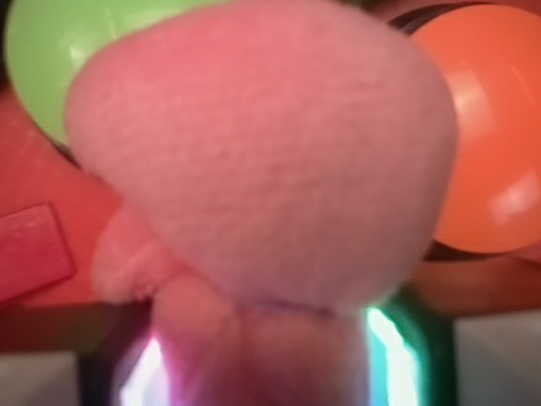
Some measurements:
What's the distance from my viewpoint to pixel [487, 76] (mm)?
Roughly 114 millimetres.
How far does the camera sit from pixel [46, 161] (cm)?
Depth: 14.7 centimetres.
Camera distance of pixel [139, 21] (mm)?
It's about 113 millimetres away.
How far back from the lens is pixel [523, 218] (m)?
Around 0.118 metres.
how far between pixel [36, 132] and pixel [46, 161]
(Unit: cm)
It comes to 1.2 centimetres.
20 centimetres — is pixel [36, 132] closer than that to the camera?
Yes.
